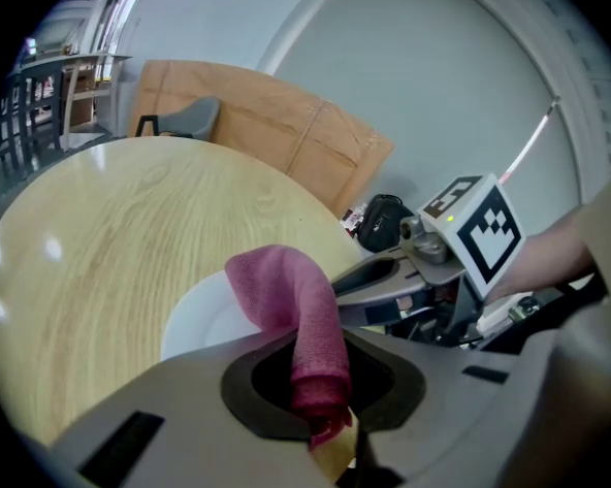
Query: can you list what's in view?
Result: pink cloth, plate, table, chairs, cardboard, black bag, grippers with a marker cube
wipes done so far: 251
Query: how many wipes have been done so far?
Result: 251 wipes have been done so far.
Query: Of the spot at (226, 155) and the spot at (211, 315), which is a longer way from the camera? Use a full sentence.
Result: Given the spot at (226, 155) and the spot at (211, 315), the farther one from the lens is the spot at (226, 155).
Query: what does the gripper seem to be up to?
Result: wiping a plate with a cloth
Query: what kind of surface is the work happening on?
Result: a round light wood table
